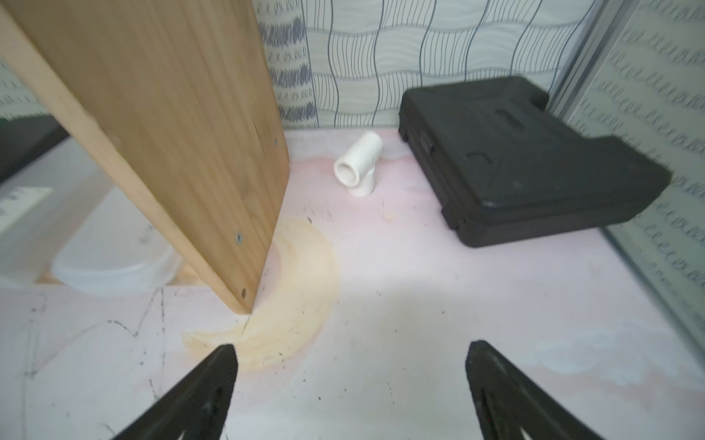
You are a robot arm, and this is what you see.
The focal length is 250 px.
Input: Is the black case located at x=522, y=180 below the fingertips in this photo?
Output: no
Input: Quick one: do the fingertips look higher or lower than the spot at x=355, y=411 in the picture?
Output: higher
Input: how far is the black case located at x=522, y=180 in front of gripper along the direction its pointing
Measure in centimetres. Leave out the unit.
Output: 14.9
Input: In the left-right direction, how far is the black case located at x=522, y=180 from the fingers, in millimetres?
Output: right 153
